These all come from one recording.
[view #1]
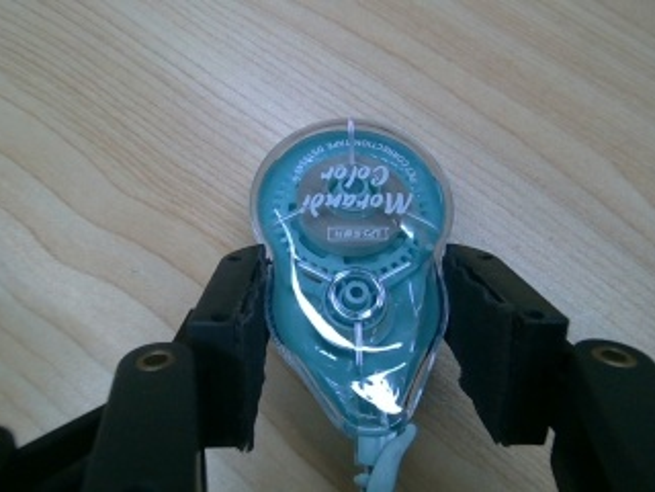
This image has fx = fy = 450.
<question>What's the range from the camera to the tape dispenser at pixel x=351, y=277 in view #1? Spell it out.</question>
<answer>four inches</answer>
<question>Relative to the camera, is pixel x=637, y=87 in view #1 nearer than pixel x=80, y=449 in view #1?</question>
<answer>no</answer>
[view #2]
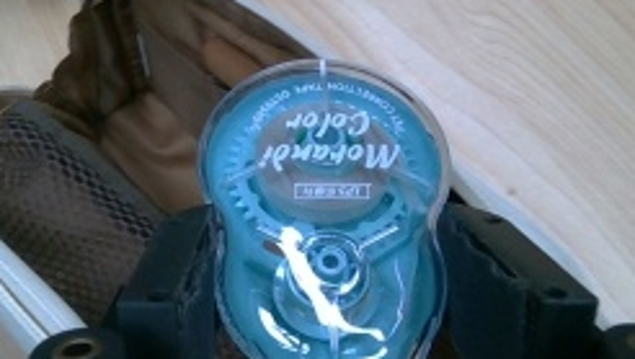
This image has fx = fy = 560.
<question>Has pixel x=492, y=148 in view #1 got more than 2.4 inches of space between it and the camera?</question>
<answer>yes</answer>
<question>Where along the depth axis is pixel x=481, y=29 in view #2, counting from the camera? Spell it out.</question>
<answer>eleven inches</answer>
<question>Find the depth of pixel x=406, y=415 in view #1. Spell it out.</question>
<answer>three inches</answer>
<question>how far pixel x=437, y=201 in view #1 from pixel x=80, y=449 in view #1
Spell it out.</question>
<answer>three inches</answer>
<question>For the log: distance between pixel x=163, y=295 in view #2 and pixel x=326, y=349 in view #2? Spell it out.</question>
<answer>one inch</answer>
